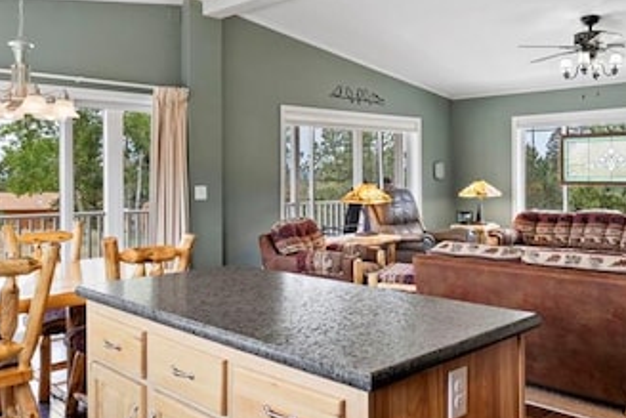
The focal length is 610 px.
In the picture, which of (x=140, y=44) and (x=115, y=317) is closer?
(x=115, y=317)

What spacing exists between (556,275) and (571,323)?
0.91 feet

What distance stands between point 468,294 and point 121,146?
10.8 feet

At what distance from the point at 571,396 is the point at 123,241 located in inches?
150

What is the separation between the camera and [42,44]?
4940mm

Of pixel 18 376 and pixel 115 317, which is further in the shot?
pixel 18 376

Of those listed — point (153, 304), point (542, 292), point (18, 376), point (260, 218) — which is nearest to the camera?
point (153, 304)

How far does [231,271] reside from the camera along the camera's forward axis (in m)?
2.69

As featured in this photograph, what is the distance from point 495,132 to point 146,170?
203 inches

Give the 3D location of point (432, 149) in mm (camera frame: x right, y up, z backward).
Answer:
(1686, 852, -8715)

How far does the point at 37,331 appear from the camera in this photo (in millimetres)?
2855

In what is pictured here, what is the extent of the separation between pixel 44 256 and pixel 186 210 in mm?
2835

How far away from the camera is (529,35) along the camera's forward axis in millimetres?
6121

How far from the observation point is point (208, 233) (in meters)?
5.86

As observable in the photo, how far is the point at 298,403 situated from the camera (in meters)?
1.49

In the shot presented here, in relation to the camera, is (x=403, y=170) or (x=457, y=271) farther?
(x=403, y=170)

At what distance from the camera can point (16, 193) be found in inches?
191

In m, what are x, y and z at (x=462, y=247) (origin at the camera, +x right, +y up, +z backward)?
(1.01, -0.25, -4.20)

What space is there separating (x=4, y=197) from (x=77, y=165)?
25.3 inches

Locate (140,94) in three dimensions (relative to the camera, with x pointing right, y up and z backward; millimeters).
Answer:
(-1559, 1038, -5464)

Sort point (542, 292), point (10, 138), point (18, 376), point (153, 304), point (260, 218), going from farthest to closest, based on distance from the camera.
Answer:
point (260, 218)
point (10, 138)
point (542, 292)
point (18, 376)
point (153, 304)

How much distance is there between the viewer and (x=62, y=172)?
511 cm

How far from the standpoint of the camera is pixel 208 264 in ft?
19.1
